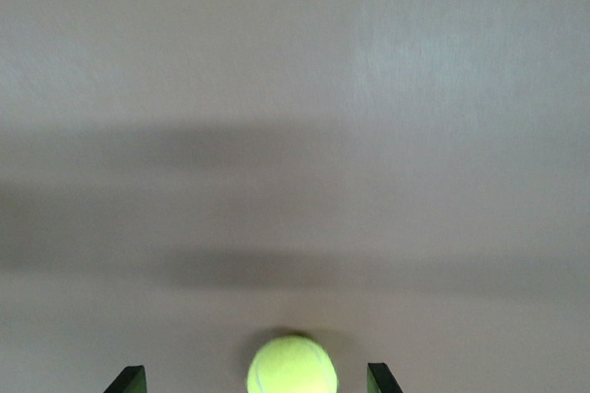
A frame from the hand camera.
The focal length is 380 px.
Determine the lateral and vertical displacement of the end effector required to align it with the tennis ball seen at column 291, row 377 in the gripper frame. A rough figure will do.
Right 2 centimeters; down 5 centimeters.
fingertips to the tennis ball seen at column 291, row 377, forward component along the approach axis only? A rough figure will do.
9 centimeters.
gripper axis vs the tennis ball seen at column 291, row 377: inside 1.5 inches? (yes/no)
No.
